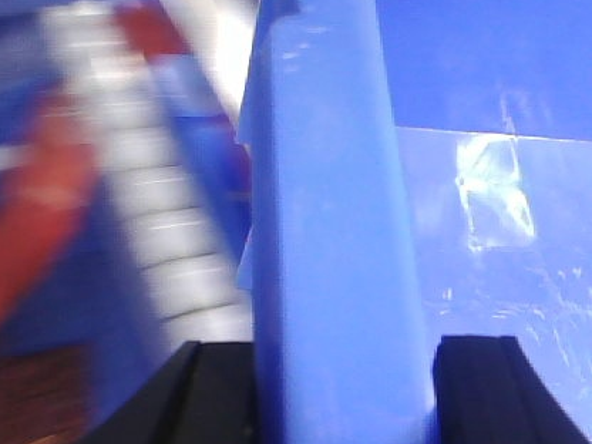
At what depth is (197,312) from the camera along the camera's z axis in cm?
37.8

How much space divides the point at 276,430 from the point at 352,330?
0.051 ft

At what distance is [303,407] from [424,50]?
0.760 feet

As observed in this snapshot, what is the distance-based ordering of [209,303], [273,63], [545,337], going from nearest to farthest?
[273,63] → [545,337] → [209,303]

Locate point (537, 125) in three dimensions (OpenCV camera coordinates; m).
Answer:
(0.119, -0.047, 0.341)

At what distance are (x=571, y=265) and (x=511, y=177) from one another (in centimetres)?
5.0

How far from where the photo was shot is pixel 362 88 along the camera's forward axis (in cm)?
11.8

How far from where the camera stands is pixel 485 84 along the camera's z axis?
1.032 feet

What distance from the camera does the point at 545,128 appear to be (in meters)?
0.34

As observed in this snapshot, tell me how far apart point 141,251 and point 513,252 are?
0.653 feet

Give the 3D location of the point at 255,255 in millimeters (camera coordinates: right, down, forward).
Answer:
(-7, 6, 119)

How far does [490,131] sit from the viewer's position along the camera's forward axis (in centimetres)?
34.5

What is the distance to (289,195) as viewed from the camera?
4.21 inches

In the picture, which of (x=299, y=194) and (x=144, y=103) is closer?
(x=299, y=194)

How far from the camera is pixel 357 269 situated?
9.9cm

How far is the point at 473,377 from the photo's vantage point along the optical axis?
91 millimetres

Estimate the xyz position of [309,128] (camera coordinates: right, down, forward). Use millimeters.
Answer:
(2, -15, 114)

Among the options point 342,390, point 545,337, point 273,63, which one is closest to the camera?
point 342,390

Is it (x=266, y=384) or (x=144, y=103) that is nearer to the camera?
(x=266, y=384)

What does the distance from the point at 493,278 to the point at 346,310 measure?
228 millimetres

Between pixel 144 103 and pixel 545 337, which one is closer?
pixel 545 337

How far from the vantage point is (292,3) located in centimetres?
13.0
